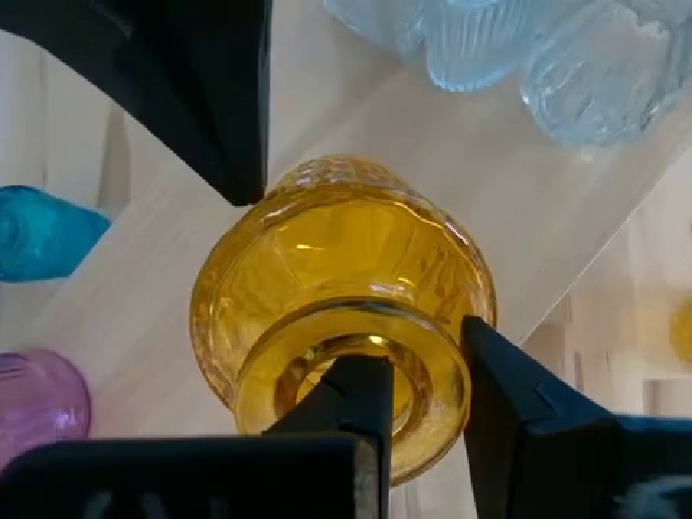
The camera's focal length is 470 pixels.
[request] whether point [515, 126] is farther from the viewer than point [348, 287]
(Y/N)
[reply] Y.
[request] what depth is point [542, 254] at
(Unit: centimetres)
[reply] About 21 centimetres.
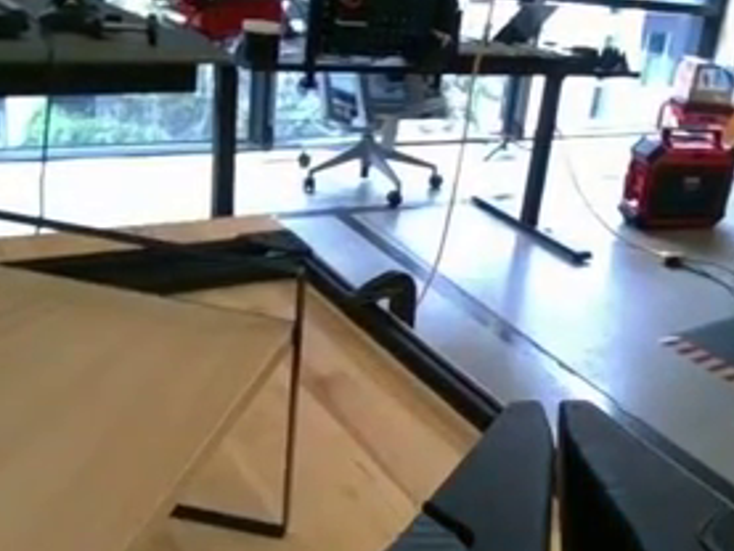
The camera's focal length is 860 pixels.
[request] whether point [708, 41] is farther from the viewer than point [433, 324]
(Y/N)
[reply] Y.
[request] what depth is point [732, 91] at
(Unit: centimetres)
[reply] About 494 centimetres.
